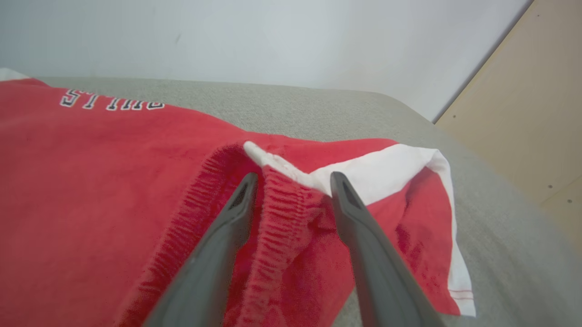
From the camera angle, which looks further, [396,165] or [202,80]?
[202,80]

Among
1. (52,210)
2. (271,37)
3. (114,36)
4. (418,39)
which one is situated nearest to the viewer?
(52,210)

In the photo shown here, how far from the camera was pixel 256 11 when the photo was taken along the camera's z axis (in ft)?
1.32

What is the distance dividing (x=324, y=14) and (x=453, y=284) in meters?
0.54

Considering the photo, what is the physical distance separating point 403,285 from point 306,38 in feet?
1.79

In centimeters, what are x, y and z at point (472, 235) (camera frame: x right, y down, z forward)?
(19.0, 6.5, 22.5)

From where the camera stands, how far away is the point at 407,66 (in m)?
0.72

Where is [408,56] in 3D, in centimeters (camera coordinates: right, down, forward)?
(37.7, -37.7, 69.5)

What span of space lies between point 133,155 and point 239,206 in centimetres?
10.5

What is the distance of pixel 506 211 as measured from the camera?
298mm

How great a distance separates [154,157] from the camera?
0.476ft

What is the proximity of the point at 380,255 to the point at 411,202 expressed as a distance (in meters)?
0.12

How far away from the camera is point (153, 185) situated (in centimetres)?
13.6

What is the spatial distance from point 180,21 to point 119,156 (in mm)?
332

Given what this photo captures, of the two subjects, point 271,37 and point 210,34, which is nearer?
point 210,34

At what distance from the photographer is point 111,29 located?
12.37 inches

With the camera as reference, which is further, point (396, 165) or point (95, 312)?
point (396, 165)

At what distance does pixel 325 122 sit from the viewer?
290 millimetres

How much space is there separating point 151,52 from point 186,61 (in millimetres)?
57

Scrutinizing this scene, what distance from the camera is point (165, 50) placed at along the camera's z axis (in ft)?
1.21

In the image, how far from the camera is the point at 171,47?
0.37m

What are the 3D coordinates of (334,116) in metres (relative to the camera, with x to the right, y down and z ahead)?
(0.062, -0.082, 0.316)

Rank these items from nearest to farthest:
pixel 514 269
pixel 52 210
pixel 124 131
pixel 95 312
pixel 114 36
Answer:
pixel 95 312 → pixel 52 210 → pixel 124 131 → pixel 514 269 → pixel 114 36
